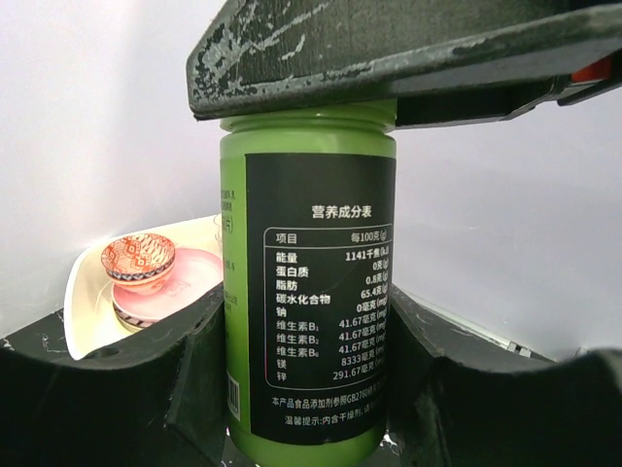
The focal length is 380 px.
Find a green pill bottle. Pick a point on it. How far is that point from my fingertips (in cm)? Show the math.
Where the fingertips would meet: at (307, 286), depth: about 14.9 cm
Green pill bottle: at (307, 174), depth: about 8.5 cm
Ahead = object depth - fingertip depth = 8.5 - 14.9 = -6.4 cm
Right of the fingertips: about 0.1 cm
Down from the fingertips: about -3.3 cm
Distance = sqrt(ahead^2 + right^2 + down^2) = sqrt((-6.4)^2 + 0.1^2 + (-3.3)^2) = 7.2 cm
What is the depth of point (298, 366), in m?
0.094
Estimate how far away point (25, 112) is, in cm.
52.6
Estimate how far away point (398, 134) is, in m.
0.657
